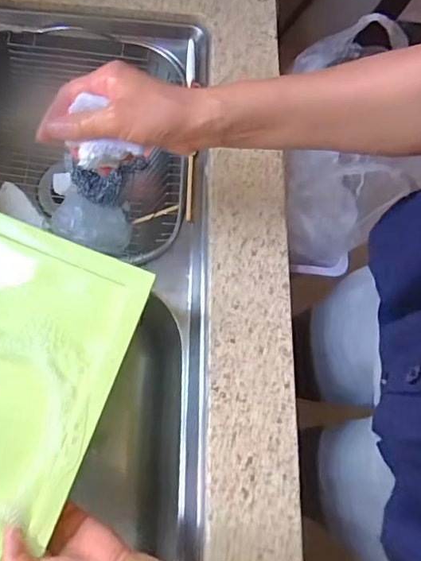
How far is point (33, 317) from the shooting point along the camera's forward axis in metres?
0.452

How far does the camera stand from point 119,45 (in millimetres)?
647

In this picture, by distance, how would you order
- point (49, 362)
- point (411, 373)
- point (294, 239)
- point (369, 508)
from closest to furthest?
1. point (411, 373)
2. point (49, 362)
3. point (369, 508)
4. point (294, 239)

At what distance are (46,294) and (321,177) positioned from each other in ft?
1.164

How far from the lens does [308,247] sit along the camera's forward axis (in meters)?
0.646

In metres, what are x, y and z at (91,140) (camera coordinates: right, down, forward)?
(-0.100, -0.117, 0.376)

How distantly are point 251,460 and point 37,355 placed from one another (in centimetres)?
23.1

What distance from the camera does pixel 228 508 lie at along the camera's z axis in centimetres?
49.2

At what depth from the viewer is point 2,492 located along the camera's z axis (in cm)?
42.1

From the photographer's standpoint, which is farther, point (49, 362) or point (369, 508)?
point (369, 508)

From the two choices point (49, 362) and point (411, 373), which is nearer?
point (411, 373)

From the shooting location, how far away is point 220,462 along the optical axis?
0.500 metres

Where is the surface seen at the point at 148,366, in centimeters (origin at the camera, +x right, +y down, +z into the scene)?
(-9.3, 11.4, 67.5)

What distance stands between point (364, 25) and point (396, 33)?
0.135ft

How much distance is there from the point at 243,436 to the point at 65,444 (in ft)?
0.576

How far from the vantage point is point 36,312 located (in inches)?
17.84

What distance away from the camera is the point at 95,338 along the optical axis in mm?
455

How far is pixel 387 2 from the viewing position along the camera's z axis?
1246 millimetres

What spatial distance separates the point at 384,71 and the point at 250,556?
1.412 ft

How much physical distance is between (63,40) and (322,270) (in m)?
0.472

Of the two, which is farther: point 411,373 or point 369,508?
point 369,508

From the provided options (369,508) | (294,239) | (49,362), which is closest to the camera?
(49,362)

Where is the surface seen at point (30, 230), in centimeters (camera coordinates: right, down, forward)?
(-18.7, -5.3, 46.5)
